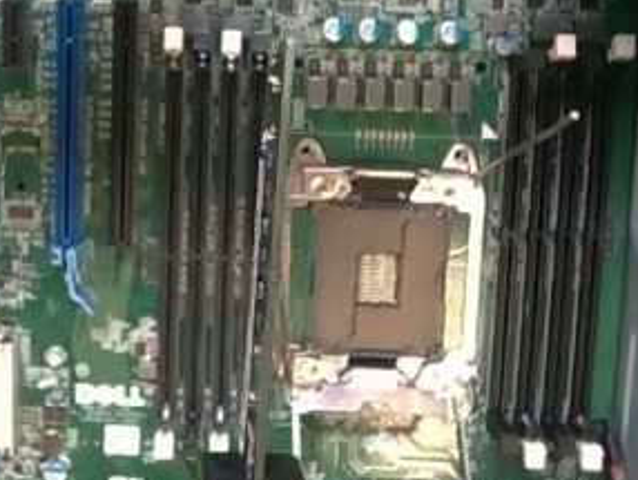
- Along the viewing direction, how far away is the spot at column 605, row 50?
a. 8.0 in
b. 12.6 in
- b
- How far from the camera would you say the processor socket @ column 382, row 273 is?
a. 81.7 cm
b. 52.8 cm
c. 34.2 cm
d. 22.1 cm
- c
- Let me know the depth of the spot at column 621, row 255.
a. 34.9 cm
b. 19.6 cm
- a
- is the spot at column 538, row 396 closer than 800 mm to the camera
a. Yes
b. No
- a
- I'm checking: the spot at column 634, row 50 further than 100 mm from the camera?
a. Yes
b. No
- a
